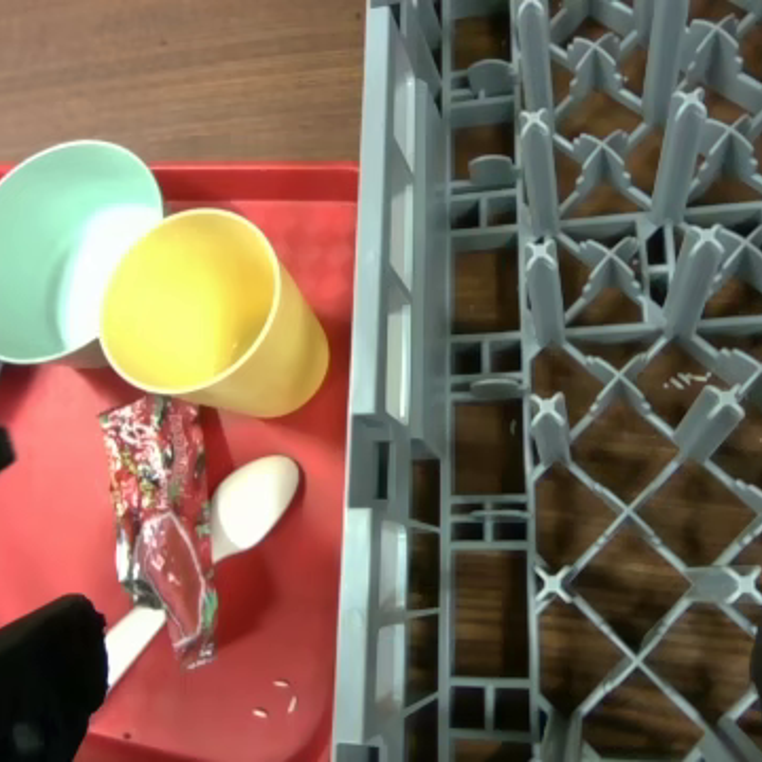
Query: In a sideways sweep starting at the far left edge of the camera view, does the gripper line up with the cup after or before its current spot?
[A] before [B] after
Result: A
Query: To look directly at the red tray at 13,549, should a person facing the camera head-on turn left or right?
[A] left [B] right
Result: B
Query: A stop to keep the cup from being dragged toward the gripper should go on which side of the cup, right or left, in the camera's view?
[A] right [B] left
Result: A
